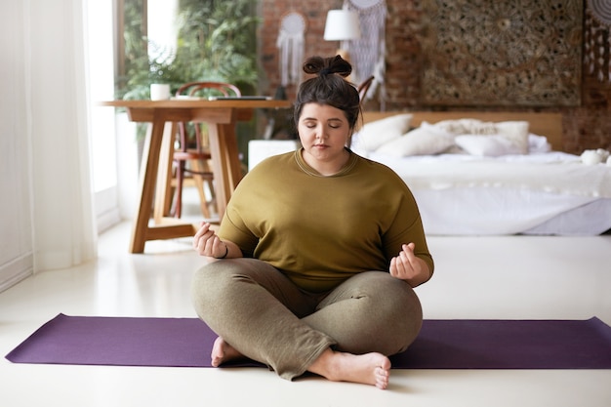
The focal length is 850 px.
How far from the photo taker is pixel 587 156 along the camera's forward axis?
509cm

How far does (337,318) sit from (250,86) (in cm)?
499

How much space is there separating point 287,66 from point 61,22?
3.64 metres

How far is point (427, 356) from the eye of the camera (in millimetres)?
2457

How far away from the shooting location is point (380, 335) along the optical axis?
2.26 m

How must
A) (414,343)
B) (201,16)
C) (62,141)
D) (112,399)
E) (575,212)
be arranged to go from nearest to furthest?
1. (112,399)
2. (414,343)
3. (62,141)
4. (575,212)
5. (201,16)

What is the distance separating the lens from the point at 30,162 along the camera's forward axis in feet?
12.0

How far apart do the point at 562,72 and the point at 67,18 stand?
4628 mm

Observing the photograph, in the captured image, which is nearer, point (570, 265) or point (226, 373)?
point (226, 373)

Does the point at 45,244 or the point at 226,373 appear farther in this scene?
the point at 45,244

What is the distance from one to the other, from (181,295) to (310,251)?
1.01m

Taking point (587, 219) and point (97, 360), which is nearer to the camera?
point (97, 360)

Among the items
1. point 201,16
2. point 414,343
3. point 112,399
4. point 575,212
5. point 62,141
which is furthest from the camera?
point 201,16

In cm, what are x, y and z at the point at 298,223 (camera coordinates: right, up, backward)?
(-2, -6, -241)

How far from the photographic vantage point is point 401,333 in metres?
2.29

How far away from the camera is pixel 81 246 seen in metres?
3.96

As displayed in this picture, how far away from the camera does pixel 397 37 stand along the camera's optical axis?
23.4 feet

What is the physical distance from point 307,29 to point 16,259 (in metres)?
4.15

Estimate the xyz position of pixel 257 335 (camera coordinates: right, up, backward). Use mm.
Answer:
(-126, -344, -2223)

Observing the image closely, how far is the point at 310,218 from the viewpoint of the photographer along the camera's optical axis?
2.40 m

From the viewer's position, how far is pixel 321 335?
87.3 inches

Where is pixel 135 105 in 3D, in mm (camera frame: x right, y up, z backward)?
(-818, 469, -4086)

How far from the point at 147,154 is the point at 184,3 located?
280 cm
